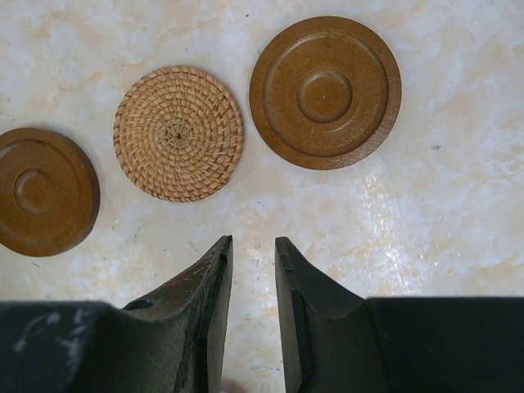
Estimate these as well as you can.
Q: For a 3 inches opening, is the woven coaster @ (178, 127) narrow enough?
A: No.
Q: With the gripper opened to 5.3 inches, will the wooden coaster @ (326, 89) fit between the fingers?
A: Yes.
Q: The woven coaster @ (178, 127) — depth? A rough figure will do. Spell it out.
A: Ten inches.
